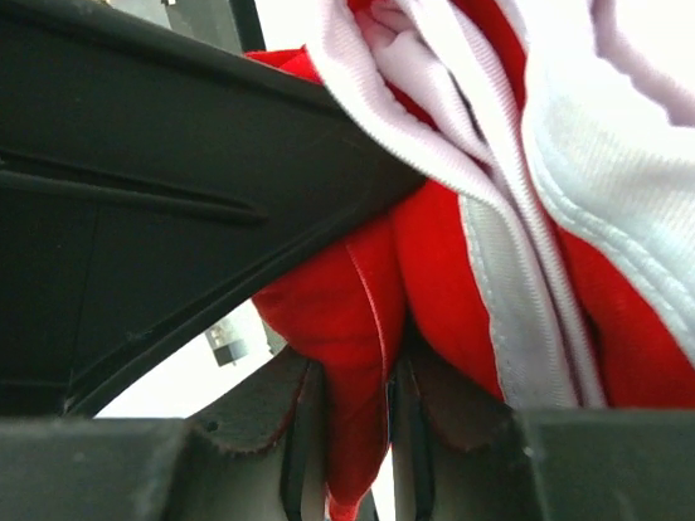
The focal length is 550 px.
dist the spot at pixel (x=141, y=220) to the white waistband at (x=646, y=210) = 7 cm
the white waistband at (x=646, y=210) depth = 6 cm
the spot at pixel (x=141, y=220) z-depth = 9 cm
viewer distance to the spot at pixel (x=297, y=52) = 10 cm
viewer distance to the spot at pixel (x=314, y=418) = 8 cm
the spot at pixel (x=23, y=280) ↔ the spot at pixel (x=314, y=418) distance = 5 cm
camera depth of the spot at pixel (x=597, y=399) = 8 cm
3D dist the spot at pixel (x=154, y=50) to the spot at pixel (x=597, y=399) = 8 cm
